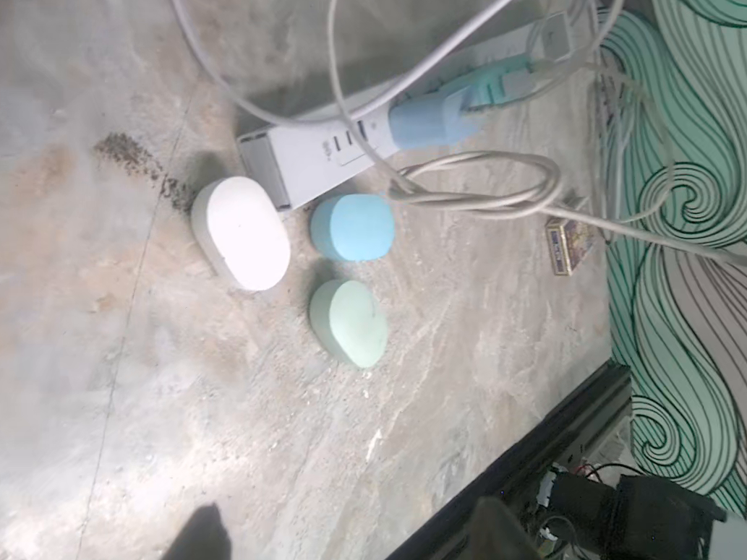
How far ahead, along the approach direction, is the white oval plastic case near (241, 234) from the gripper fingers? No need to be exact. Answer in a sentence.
The approach depth from the fingertips to the white oval plastic case is about 163 millimeters.

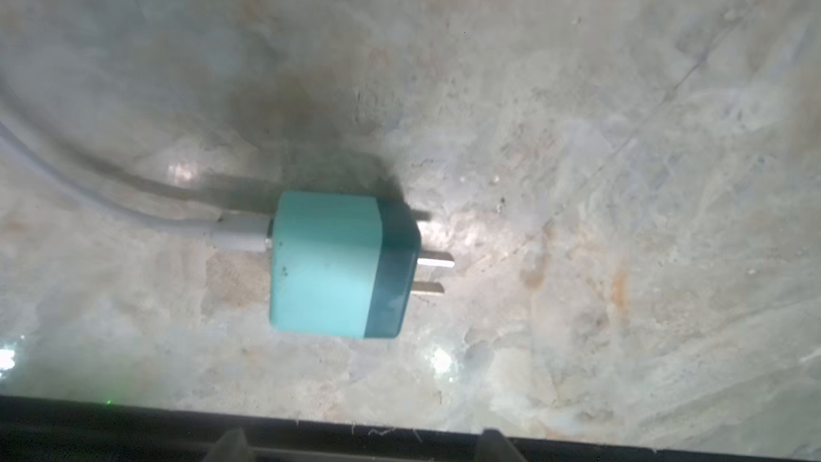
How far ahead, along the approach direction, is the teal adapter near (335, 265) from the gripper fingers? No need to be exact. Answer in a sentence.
The approach depth from the fingertips to the teal adapter near (335, 265) is about 41 millimeters.

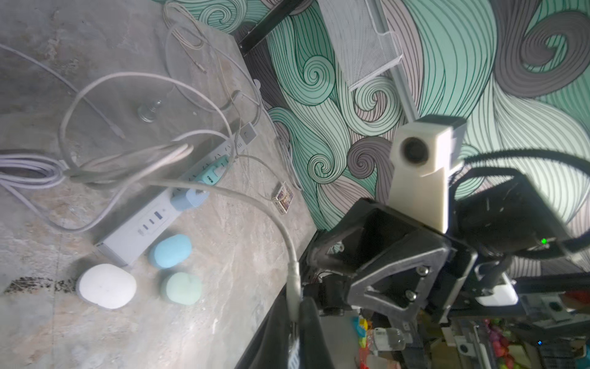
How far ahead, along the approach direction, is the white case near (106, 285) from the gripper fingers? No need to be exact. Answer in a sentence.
The approach depth from the fingertips to the white case near (106, 285) is about 111 millimeters.

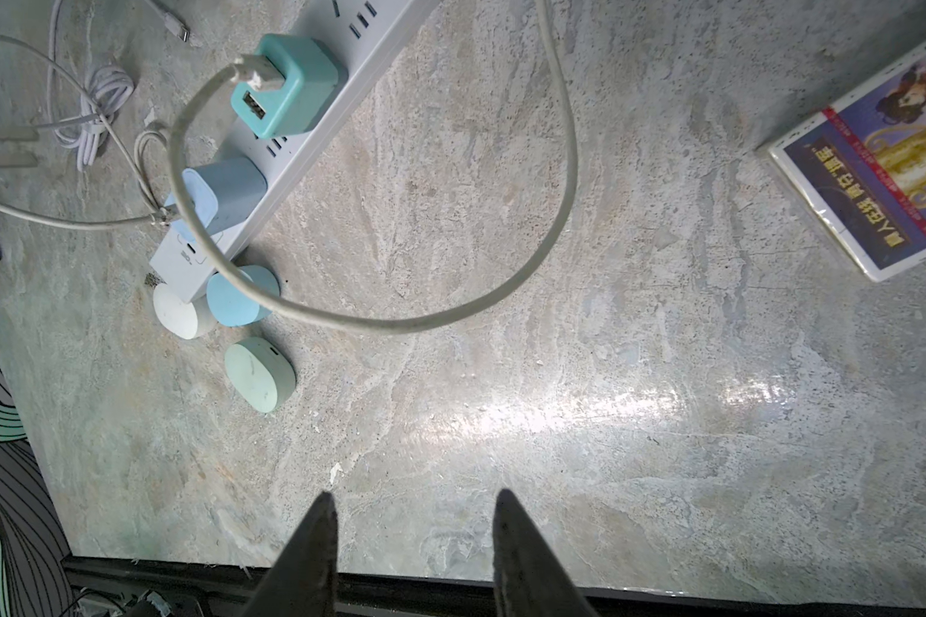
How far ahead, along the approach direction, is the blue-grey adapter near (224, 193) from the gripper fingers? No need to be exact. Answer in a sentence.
The approach depth from the fingertips to the blue-grey adapter near (224, 193) is about 180 millimeters.

